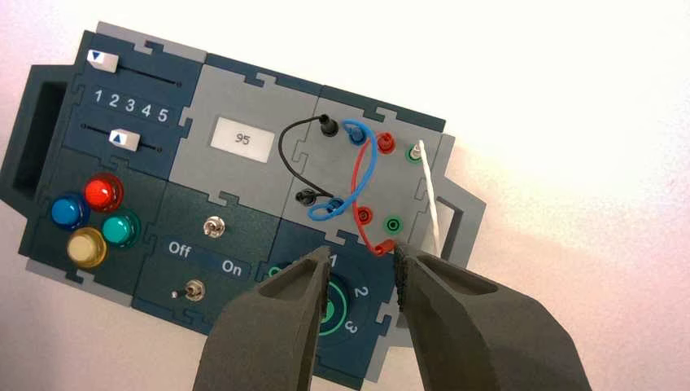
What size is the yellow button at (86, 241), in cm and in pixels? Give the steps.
Actual size ≈ 3.3 cm
Edge pixels: (86, 227), (86, 267)
Apparent size = 267 − 227 = 40 px
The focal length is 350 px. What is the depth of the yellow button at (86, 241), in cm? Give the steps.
Depth = focal length × actual size ÷ apparent size = 350 × 3.3 ÷ 40 = 28.9 cm
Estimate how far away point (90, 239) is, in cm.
28.3
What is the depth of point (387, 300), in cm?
26.7
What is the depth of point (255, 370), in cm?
6.8
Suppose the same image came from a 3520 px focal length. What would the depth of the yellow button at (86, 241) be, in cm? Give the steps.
Depth = focal length × actual size ÷ apparent size = 3520 × 3.3 ÷ 40 = 290.4 cm
